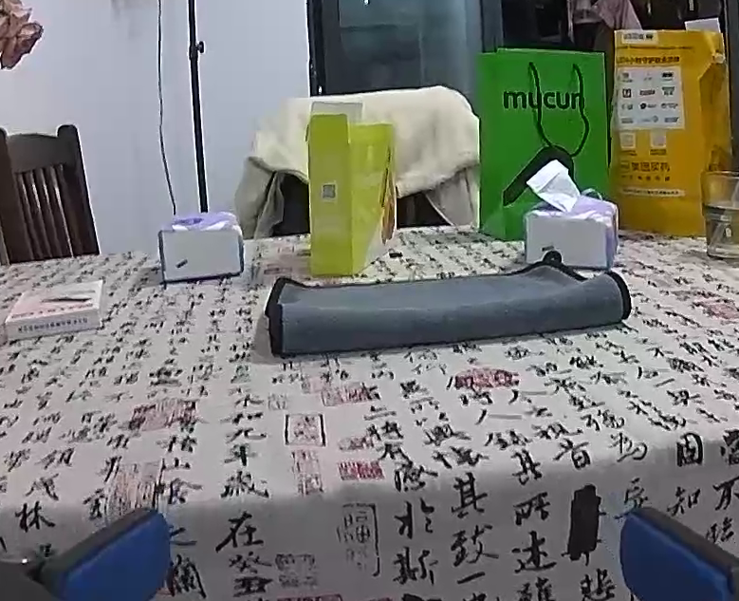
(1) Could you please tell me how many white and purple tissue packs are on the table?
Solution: Two tissue packs
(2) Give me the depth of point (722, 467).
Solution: 36.5 centimetres
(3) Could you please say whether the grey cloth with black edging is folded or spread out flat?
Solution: It is folded
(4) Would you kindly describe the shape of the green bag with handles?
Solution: It is roughly rectangular with flat sides.
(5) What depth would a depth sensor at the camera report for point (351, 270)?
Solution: 80.4 centimetres
